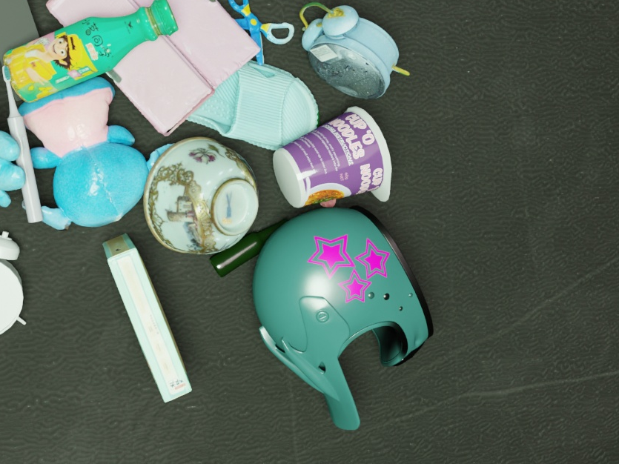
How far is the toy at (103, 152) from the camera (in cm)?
88.0
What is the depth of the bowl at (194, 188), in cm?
87.9
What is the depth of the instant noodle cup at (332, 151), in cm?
91.4
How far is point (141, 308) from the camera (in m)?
0.859
